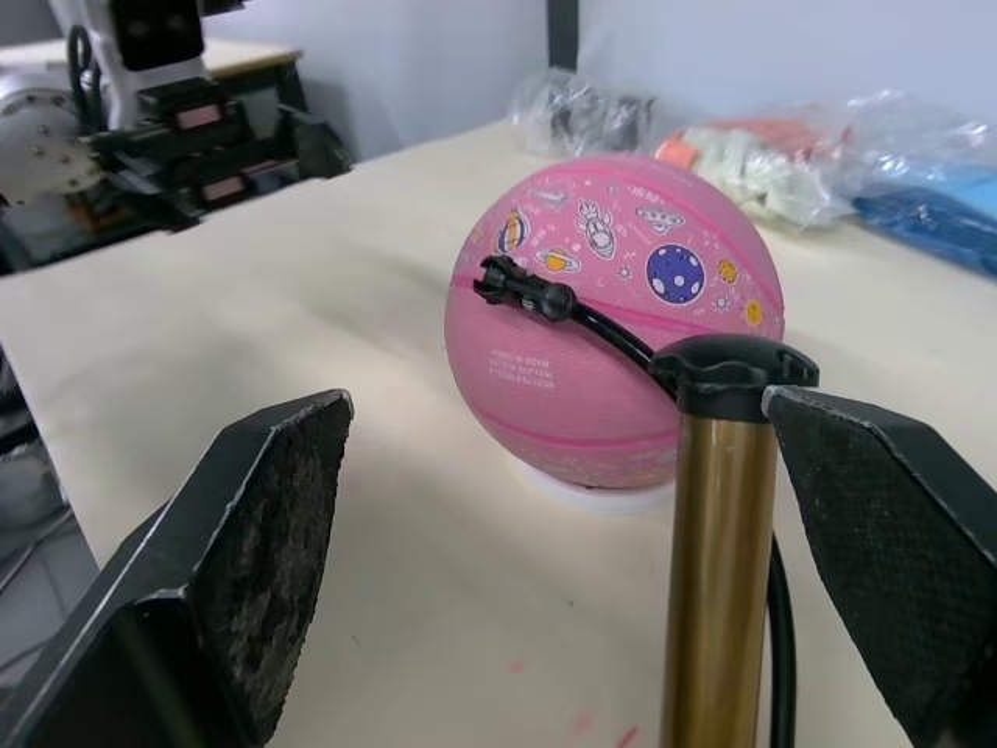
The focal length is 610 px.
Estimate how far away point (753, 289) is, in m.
0.273
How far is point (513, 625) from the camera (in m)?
0.285
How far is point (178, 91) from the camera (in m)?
0.293
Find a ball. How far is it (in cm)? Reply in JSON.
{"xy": [651, 248], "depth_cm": 25.8}
